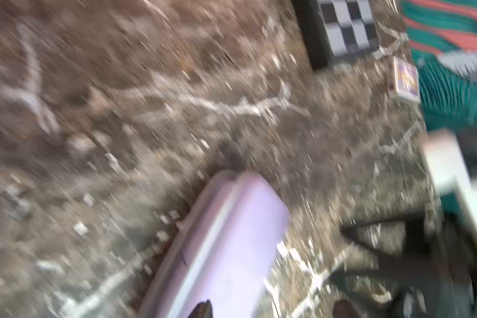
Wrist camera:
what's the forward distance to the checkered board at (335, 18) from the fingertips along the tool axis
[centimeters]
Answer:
34.4 centimeters
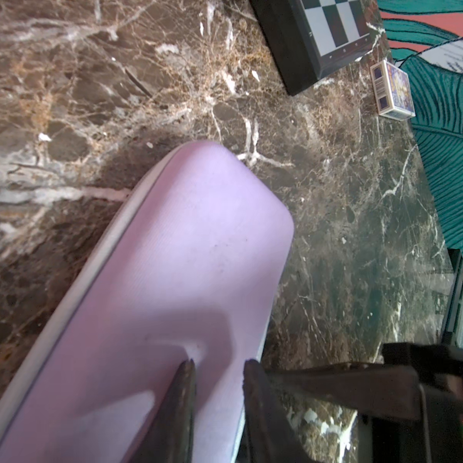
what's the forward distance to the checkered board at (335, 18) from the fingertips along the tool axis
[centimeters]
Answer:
21.9 centimeters
